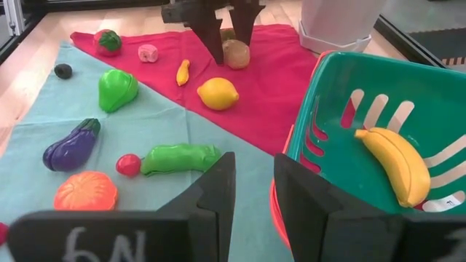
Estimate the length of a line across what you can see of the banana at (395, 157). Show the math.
Real size ≈ 8.8 cm
Edges: (375, 127), (423, 200)
Apparent size = √((423 - 375)² + (200 - 127)²) = 87 px
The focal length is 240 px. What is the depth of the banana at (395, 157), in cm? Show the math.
Depth = focal length · real size / apparent size = 240 · 8.8 / 87 = 24.3 cm
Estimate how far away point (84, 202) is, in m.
0.21
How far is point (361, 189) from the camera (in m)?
0.25
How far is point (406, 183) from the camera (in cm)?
22.7
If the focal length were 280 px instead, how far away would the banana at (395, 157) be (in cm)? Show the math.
Depth = focal length · real size / apparent size = 280 · 8.8 / 87 = 28.3 cm
